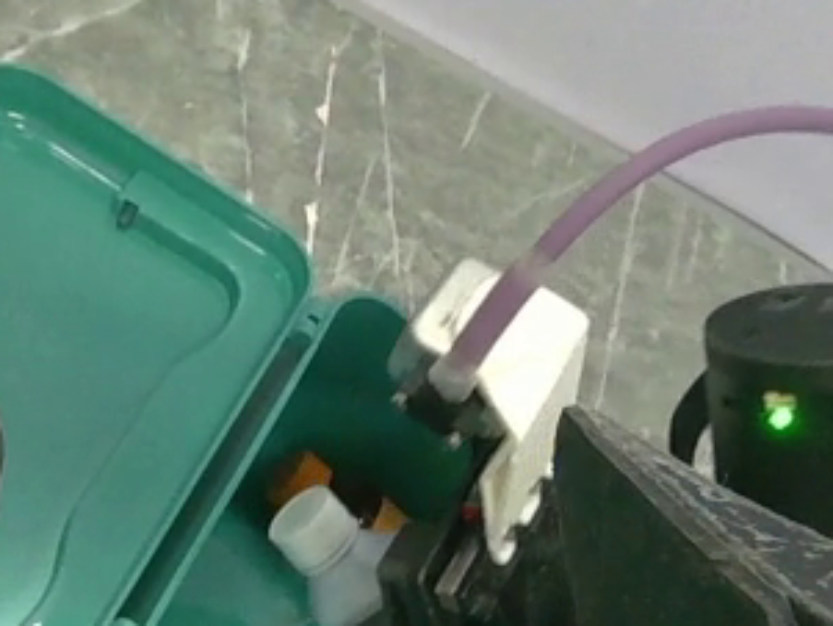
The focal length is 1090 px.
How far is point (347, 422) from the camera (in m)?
0.492
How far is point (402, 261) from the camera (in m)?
0.629
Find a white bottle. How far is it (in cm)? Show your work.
Location: (322, 538)
Endpoints: (306, 491), (371, 613)
Size in the image = sqrt((371 - 306)^2 + (613 - 491)^2) = 138 px
True size ≈ 5.1 cm
Distance from the camera = focal length * true size / size in the image = 1090 * 5.1 / 138 = 40.3 cm
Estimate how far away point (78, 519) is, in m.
0.351
